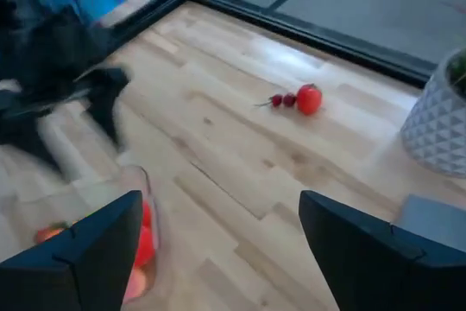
> Any idea how wide the red fruit located at 310,95 is?
[A] 39 millimetres [B] 23 millimetres
[A]
> Checking: how far is the red fruit located at 310,95 from my camera right now?
[A] 473 millimetres [B] 327 millimetres [C] 226 millimetres
[A]
